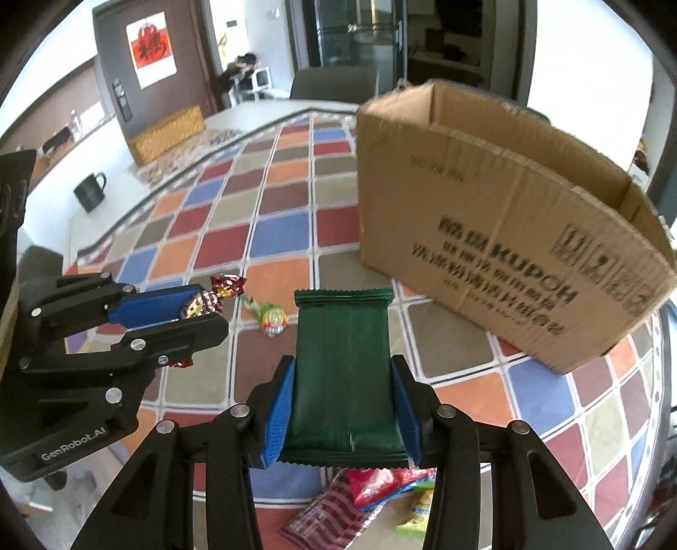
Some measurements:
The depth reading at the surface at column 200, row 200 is 363 millimetres.
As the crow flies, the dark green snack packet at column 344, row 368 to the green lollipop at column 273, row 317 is 109 millimetres.
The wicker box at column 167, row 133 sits 566 millimetres from the camera.
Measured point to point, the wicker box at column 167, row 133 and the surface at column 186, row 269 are 657 millimetres apart.
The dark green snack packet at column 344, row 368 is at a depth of 108 millimetres.
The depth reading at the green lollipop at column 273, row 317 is 201 millimetres.
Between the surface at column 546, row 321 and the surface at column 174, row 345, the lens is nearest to the surface at column 174, row 345.
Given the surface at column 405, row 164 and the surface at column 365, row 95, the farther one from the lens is the surface at column 365, row 95.
